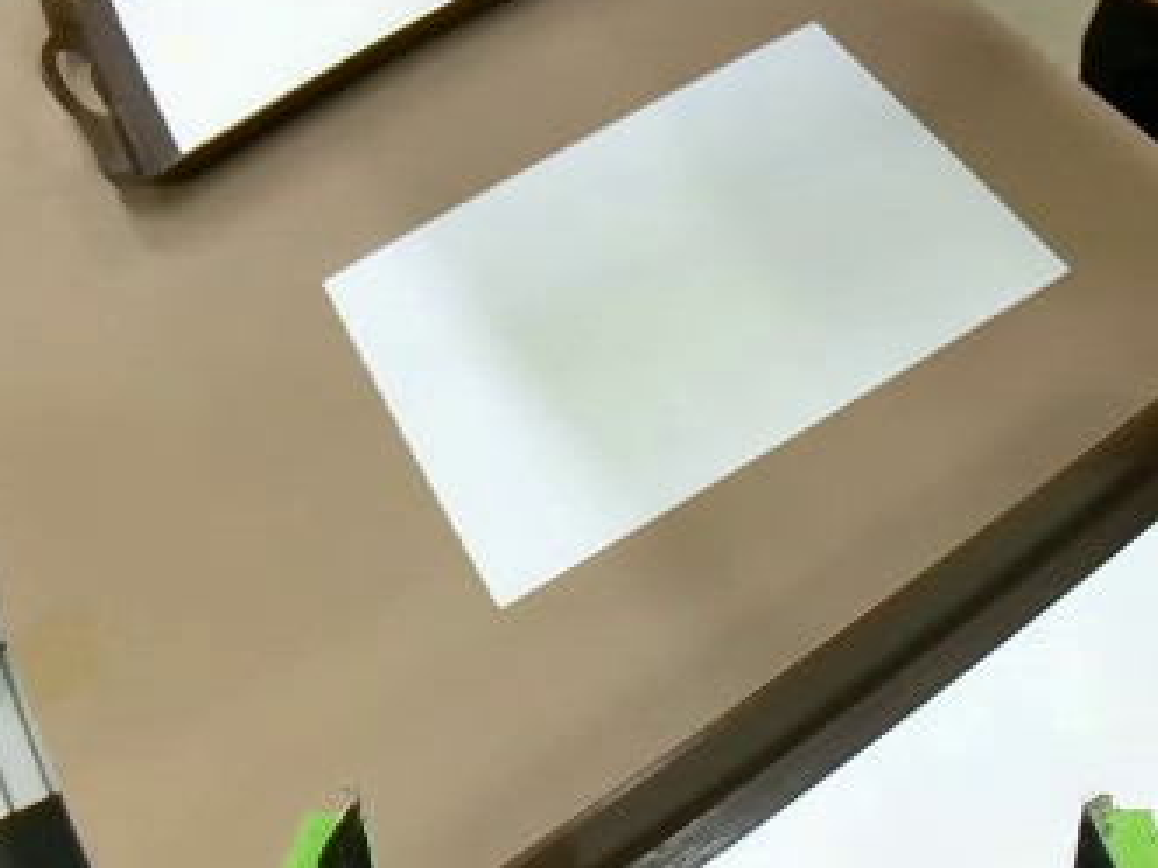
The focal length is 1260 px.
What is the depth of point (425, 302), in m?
0.59
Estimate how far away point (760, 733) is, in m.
0.47
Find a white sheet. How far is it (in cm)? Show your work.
Position in the image: (725, 267)
Endpoints: (411, 445), (936, 145)
Size in pixels = √((936 - 411)² + (445 - 145)²) = 605 px
True size ≈ 29.0 cm
Distance from the camera = focal length × true size / size in pixels = 1260 × 29.0 / 605 = 60.4 cm
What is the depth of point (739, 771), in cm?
46.0
